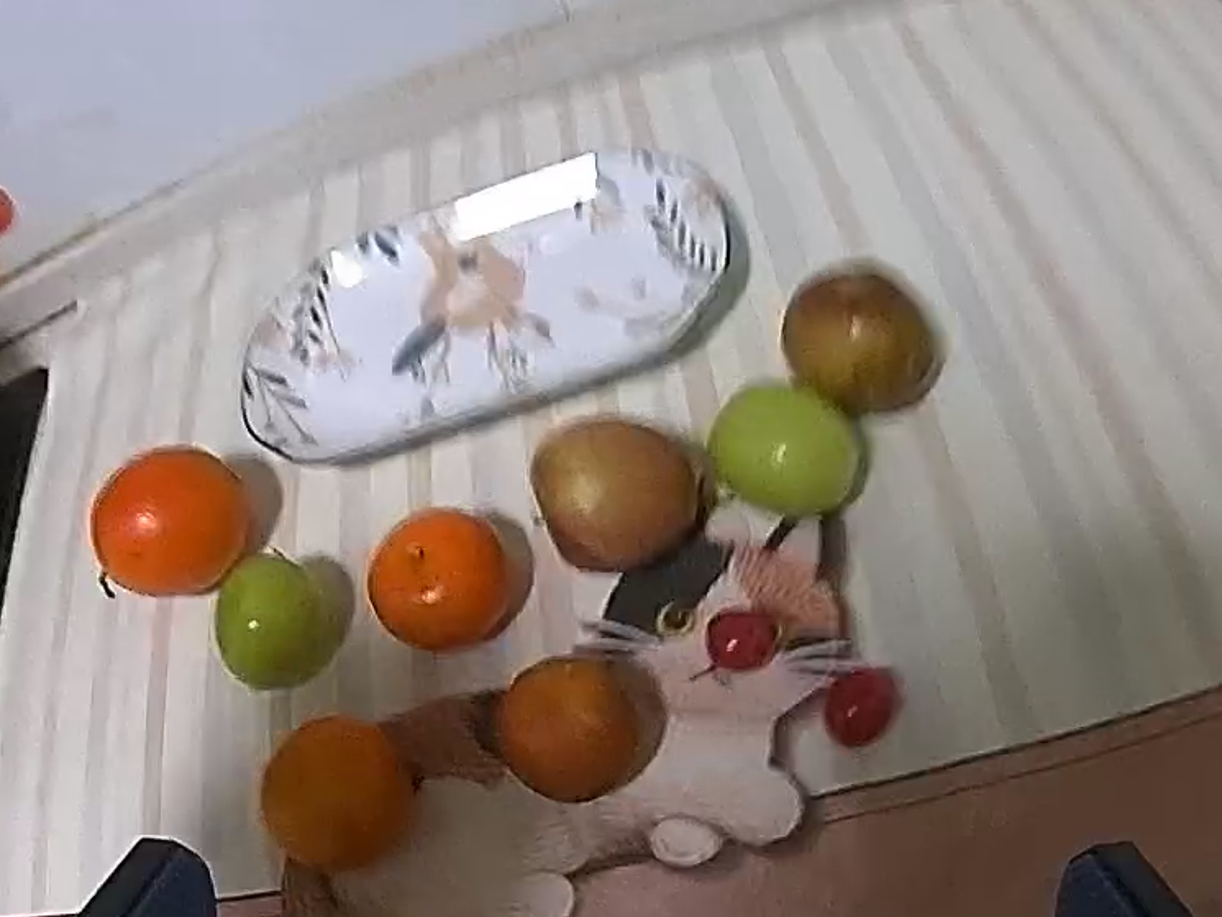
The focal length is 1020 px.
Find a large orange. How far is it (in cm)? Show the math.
Position in the image: (335, 788)
Edge pixels: (292, 732), (378, 860)
Apparent size = √((378 - 292)² + (860 - 732)²) = 154 px
Physical size ≈ 6.2 cm
Distance = focal length · physical size / apparent size = 1020 · 6.2 / 154 = 41.1 cm
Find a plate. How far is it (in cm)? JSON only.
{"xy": [563, 276], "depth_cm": 52.9}
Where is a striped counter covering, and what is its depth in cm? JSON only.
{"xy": [1219, 432], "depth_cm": 39.5}
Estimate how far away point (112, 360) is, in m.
0.63
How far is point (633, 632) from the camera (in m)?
0.43
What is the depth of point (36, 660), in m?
0.53
